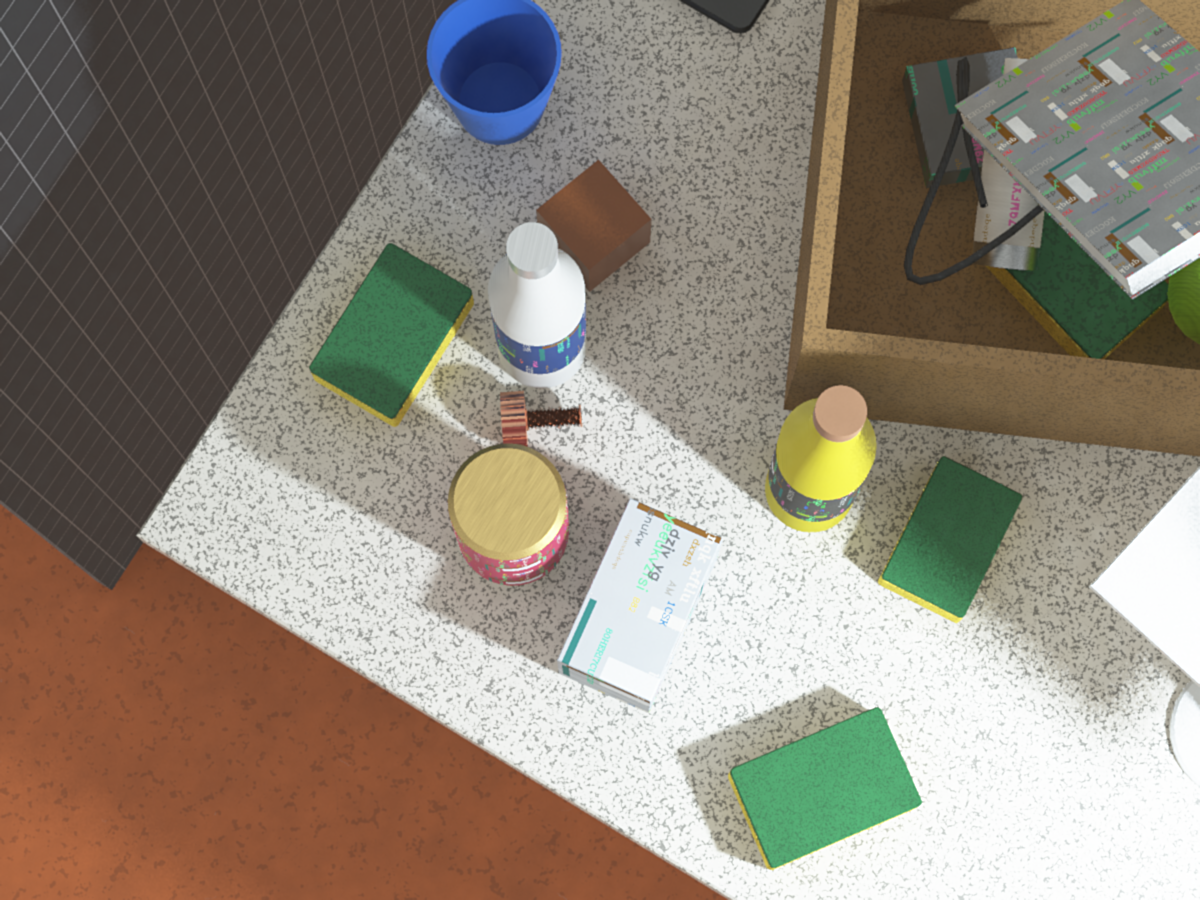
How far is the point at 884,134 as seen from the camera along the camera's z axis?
5.720ft

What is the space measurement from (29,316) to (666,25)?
563 millimetres

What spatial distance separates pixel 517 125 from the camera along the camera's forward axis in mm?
1691

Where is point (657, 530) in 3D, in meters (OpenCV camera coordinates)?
(0.036, 0.051, 1.616)

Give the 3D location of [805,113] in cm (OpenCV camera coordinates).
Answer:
(14.1, -23.1, 175.0)

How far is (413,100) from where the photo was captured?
8.763 feet

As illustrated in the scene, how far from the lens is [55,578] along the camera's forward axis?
2.632m

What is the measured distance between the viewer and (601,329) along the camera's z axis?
5.639 feet

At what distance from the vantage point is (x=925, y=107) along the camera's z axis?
1.717m

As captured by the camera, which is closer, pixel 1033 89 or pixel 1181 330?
pixel 1033 89

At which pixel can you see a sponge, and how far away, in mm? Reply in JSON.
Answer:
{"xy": [950, 539], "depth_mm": 1657}

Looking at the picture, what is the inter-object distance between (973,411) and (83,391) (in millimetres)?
875

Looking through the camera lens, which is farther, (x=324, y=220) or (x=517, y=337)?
(x=324, y=220)

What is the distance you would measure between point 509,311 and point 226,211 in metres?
0.788

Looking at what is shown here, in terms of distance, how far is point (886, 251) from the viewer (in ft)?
5.664

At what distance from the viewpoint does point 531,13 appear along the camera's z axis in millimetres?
1676

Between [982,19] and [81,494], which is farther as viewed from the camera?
[81,494]

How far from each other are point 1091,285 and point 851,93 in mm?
214
